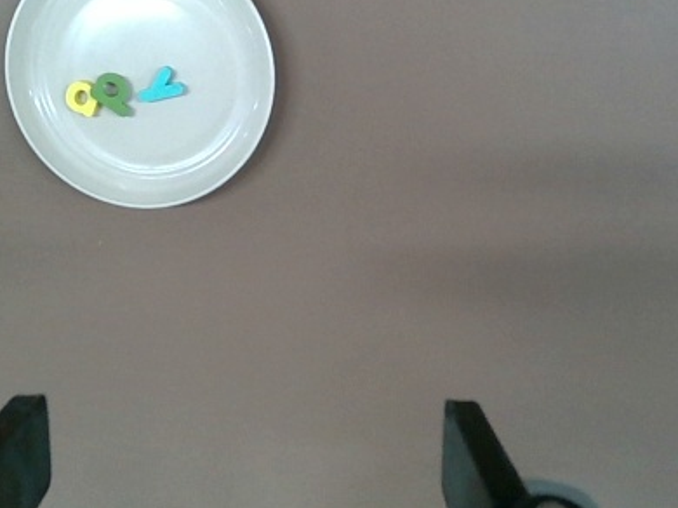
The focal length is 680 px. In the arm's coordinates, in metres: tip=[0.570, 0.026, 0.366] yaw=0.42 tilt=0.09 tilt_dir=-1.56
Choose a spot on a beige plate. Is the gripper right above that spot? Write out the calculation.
Beige plate: pixel (141, 11)
Spot straight below the gripper: (295, 151)
Offset right in the image ~ -0.113 m
Offset up in the image ~ 0.107 m
Image right, in the arm's axes = (cos(yaw), sin(yaw)) = (cos(0.42), sin(0.42)) = (0.913, 0.408)
Image up, in the arm's axes = (-sin(yaw), cos(yaw)) = (-0.408, 0.913)
Move = offset right * image right + offset up * image up = -0.113 * (0.913, 0.408) + 0.107 * (-0.408, 0.913) = (-0.147, 0.052) m
New position = tip + move = (0.570, 0.026) + (-0.147, 0.052) = (0.423, 0.078) m
Length of the move = sqrt((-0.147)**2 + 0.052**2) = 0.156 m
Lined up (within 0.02 m)? 0.156 >= 0.02, so no
